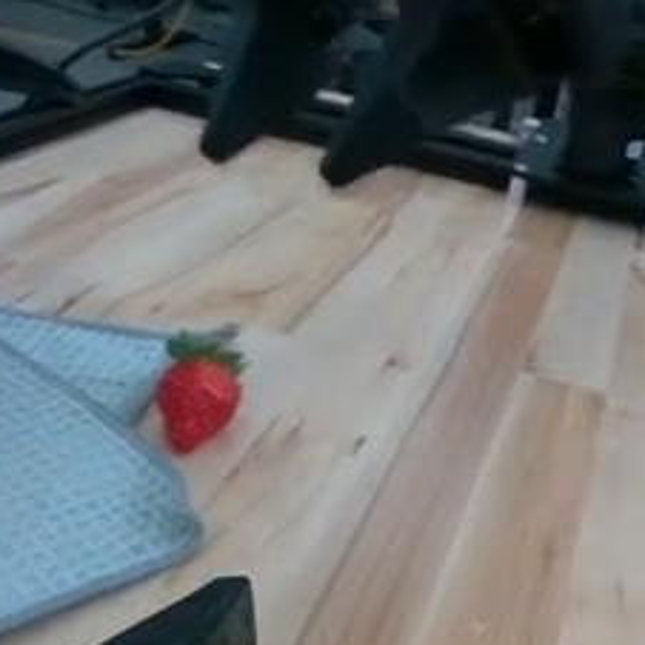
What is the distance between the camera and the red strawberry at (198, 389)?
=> About 367 mm.
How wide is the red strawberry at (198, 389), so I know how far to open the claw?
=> About 33 mm.
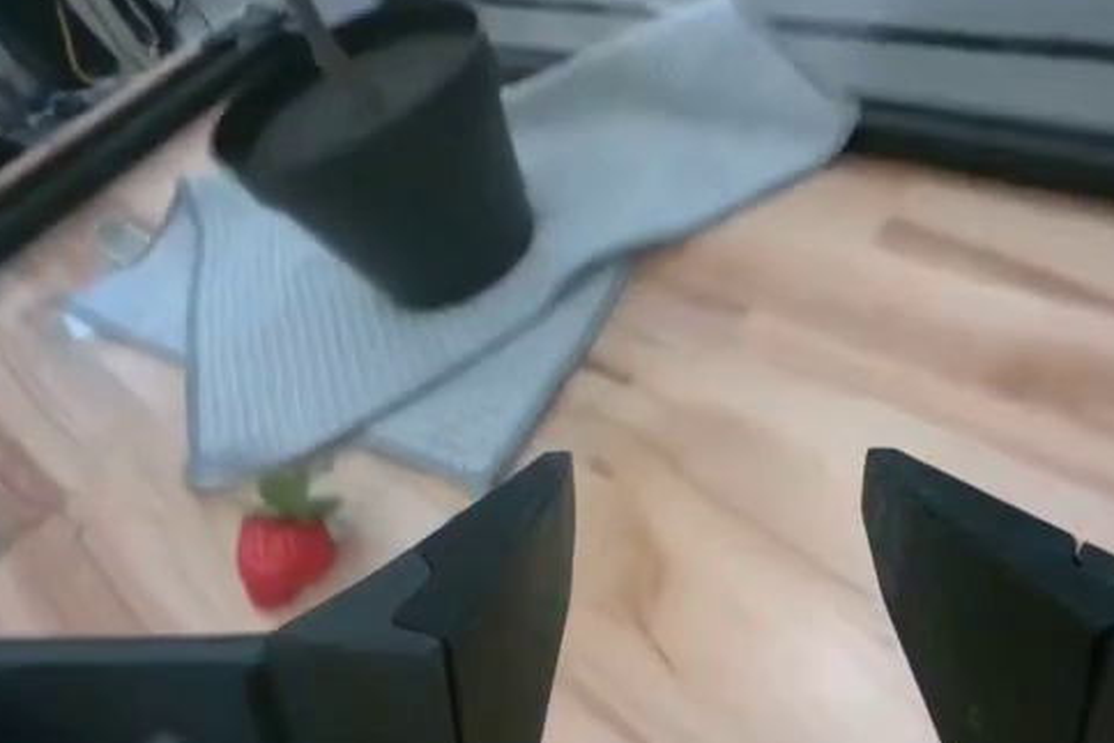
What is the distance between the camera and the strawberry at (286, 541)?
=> About 256 mm.
